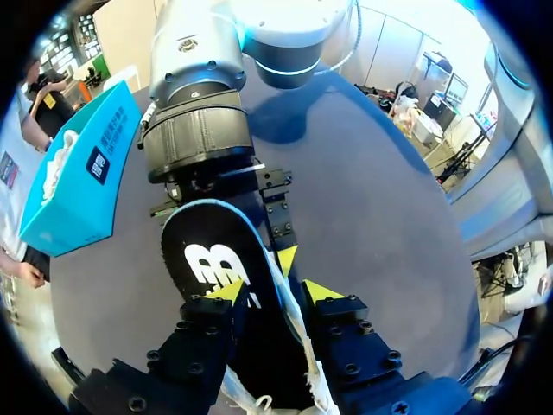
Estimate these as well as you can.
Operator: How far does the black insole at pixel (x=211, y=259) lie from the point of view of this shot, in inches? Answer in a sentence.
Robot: The range from the camera to the black insole at pixel (x=211, y=259) is 3.8in.
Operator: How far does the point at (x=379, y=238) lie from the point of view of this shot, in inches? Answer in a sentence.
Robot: The range from the camera to the point at (x=379, y=238) is 9.0in.
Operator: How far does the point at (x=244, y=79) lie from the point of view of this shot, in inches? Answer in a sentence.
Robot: The range from the camera to the point at (x=244, y=79) is 5.4in.
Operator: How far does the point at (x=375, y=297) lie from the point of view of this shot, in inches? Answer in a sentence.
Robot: The range from the camera to the point at (x=375, y=297) is 7.6in.
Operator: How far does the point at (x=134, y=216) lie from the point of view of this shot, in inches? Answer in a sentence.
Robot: The range from the camera to the point at (x=134, y=216) is 9.2in.
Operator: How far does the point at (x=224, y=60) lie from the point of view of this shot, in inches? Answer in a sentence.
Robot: The range from the camera to the point at (x=224, y=60) is 4.1in.
